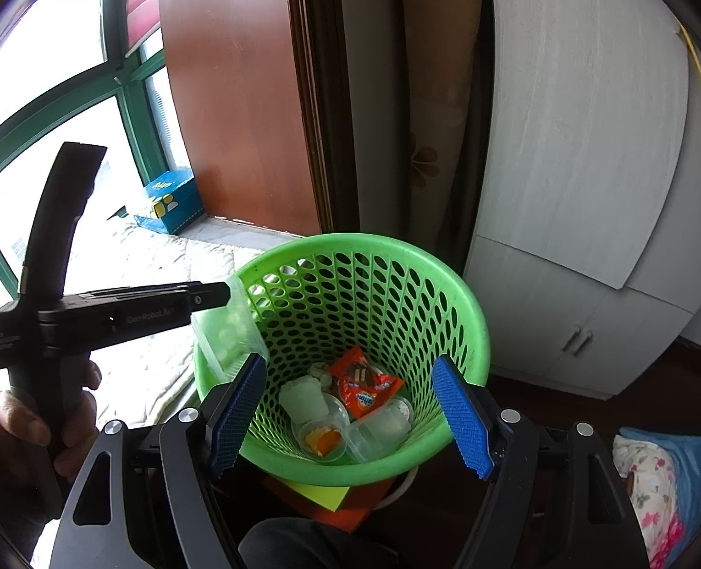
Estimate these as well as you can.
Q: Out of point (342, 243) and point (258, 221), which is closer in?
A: point (342, 243)
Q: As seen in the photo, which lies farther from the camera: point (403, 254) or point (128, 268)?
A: point (128, 268)
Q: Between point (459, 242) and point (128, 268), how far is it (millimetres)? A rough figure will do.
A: 785 millimeters
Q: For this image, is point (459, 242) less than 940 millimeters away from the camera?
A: yep
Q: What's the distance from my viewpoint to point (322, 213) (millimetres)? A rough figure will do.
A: 394 millimeters
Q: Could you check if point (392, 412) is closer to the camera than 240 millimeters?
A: nope
